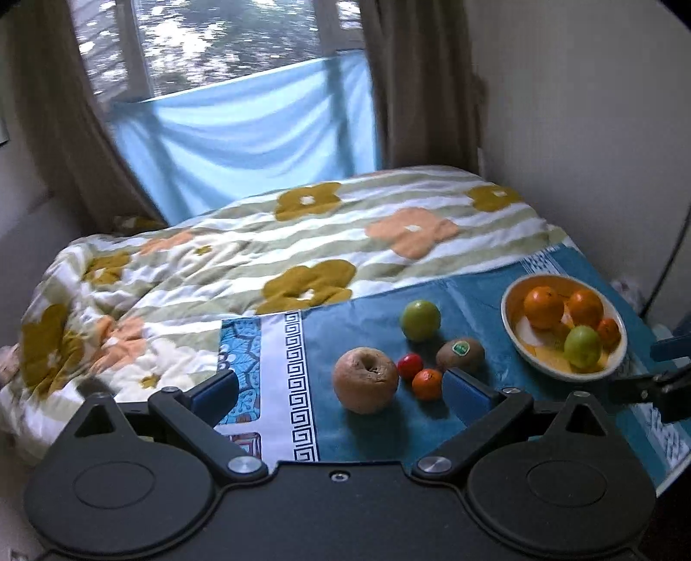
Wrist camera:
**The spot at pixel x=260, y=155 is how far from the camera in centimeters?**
About 149.8 cm

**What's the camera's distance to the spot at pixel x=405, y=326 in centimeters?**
About 41.0 cm

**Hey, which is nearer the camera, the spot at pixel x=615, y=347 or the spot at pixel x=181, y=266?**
The spot at pixel x=615, y=347

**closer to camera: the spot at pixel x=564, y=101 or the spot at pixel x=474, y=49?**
The spot at pixel x=564, y=101

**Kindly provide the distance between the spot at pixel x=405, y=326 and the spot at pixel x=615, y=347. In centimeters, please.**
About 31.3 cm

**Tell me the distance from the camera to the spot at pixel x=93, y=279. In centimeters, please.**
About 93.4 cm

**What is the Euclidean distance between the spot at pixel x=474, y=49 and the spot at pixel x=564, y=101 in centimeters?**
About 60.5 cm

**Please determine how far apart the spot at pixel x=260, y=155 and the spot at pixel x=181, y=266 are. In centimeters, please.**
About 79.4 cm

